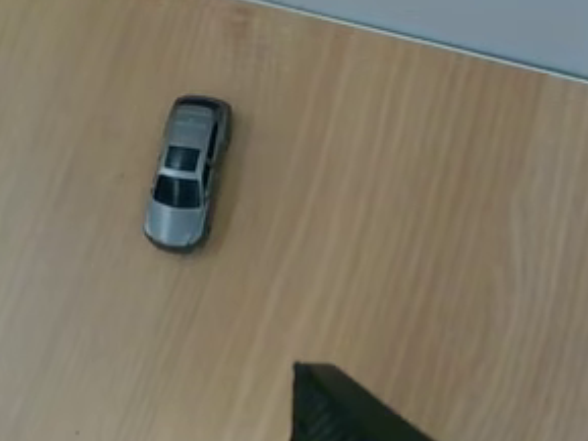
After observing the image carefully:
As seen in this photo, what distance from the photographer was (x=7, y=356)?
0.33 meters

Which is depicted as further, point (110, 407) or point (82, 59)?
point (82, 59)

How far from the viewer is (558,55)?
1.071 ft

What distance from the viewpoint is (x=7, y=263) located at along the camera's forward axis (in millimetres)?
334

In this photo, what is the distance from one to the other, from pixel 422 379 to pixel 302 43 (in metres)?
0.15

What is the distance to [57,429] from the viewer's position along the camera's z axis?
1.044 feet

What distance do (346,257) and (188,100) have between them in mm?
92

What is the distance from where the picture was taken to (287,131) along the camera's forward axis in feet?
1.11

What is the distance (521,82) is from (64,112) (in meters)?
0.20

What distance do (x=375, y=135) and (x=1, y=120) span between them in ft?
0.55

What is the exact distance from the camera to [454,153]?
13.15 inches

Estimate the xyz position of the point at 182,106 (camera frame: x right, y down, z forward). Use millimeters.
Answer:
(-47, -48, 324)

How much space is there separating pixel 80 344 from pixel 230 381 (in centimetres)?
6.5

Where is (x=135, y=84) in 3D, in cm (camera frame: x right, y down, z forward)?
(-7.1, -6.1, 34.7)

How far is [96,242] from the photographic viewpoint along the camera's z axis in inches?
13.13

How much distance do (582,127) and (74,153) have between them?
211mm

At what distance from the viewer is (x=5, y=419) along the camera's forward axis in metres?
0.32

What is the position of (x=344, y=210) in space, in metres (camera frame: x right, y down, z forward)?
(0.020, -0.004, 0.331)

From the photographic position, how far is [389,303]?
1.060 feet

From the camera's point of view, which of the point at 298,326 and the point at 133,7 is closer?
the point at 298,326
